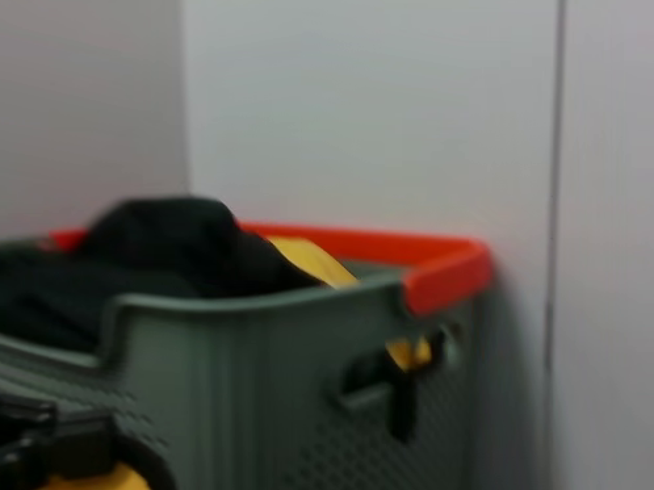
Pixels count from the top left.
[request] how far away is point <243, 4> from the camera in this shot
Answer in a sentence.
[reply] Along the camera's viewing axis, point <243, 4> is 70.0 centimetres out.
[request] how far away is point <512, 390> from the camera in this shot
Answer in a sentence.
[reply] Along the camera's viewing axis, point <512, 390> is 53.5 centimetres out.
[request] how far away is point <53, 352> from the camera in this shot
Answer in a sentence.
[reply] Along the camera's viewing axis, point <53, 352> is 41.0 centimetres out.
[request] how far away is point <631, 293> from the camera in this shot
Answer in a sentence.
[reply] Along the camera's viewing axis, point <631, 293> is 47.1 centimetres out.
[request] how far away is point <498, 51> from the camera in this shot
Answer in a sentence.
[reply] Along the camera's viewing axis, point <498, 51> is 52.0 centimetres out.
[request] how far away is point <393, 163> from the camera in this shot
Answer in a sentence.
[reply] Along the camera's viewing axis, point <393, 163> is 59.1 centimetres out.
